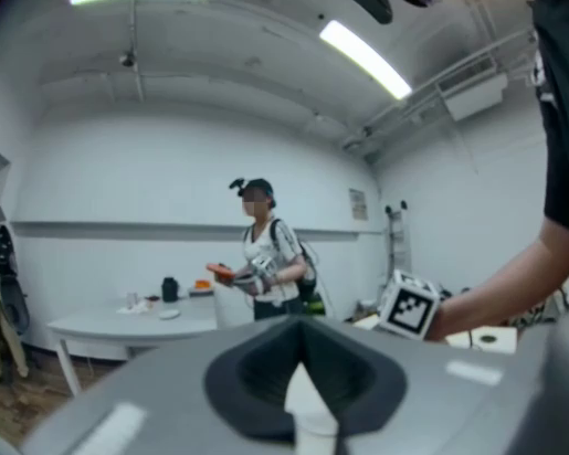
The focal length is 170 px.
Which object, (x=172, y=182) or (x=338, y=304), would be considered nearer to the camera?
(x=172, y=182)

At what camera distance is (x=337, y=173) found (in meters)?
2.658

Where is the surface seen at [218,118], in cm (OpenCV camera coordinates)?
(-88.1, -141.8, 190.9)

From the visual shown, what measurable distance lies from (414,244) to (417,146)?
5.900ft

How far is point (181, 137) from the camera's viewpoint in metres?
1.679

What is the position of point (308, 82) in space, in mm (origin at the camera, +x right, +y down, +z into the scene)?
(289, -1975, 1835)

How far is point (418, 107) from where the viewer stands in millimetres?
1793

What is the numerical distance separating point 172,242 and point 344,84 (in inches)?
115.29

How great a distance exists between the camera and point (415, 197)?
2393 millimetres

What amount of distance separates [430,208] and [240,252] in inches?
117.19

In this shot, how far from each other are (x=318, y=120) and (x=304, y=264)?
2.188 m

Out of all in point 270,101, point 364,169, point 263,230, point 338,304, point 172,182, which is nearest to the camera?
point 263,230

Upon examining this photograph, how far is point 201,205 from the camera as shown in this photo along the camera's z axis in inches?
66.17

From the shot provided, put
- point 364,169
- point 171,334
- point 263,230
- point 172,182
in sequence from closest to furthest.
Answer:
point 171,334 → point 263,230 → point 172,182 → point 364,169

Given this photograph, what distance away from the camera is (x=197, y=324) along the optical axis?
0.791 metres

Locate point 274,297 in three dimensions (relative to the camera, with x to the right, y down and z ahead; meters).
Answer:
(-0.061, 0.404, 0.912)

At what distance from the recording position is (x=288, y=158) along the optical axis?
2.272 metres

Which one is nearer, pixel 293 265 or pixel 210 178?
pixel 293 265

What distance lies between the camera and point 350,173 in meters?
2.828

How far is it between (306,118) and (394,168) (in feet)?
6.374

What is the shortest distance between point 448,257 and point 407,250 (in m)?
0.695

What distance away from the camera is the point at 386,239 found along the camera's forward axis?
2834mm

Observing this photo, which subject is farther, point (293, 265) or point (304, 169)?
point (304, 169)
